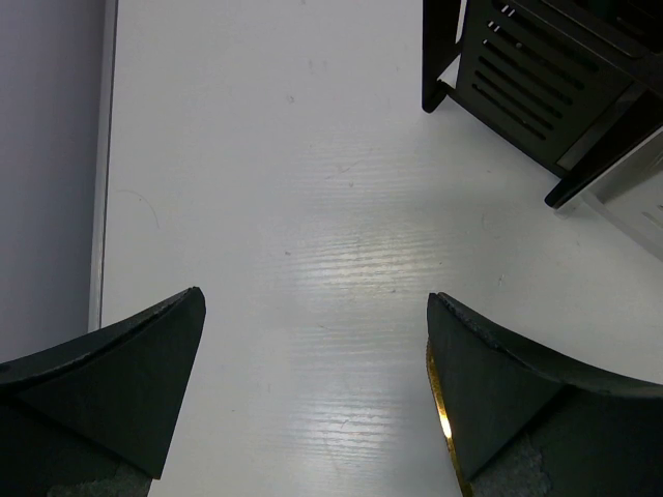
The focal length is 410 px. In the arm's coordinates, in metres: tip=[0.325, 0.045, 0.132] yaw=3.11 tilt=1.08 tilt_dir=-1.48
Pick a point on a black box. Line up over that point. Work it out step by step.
Black box: pixel (549, 84)
Spot straight below the gripper: (364, 311)
Offset right in the image ≈ 0.096 m
Offset up in the image ≈ 0.097 m
Image right, in the arm's axes = (cos(yaw), sin(yaw)) = (cos(3.11), sin(3.11)) = (-1.000, 0.032)
Image up, in the arm's axes = (-sin(yaw), cos(yaw)) = (-0.032, -1.000)
Move = offset right * image right + offset up * image up = 0.096 * (-1.000, 0.032) + 0.097 * (-0.032, -1.000) = (-0.099, -0.094) m
Goal = tip + move = (0.325, 0.045) + (-0.099, -0.094) = (0.226, -0.049) m
Distance to move = sqrt((-0.099)^2 + (-0.094)^2) = 0.137 m
Lined up already (within 0.02 m)? 0.137 >= 0.02, so no
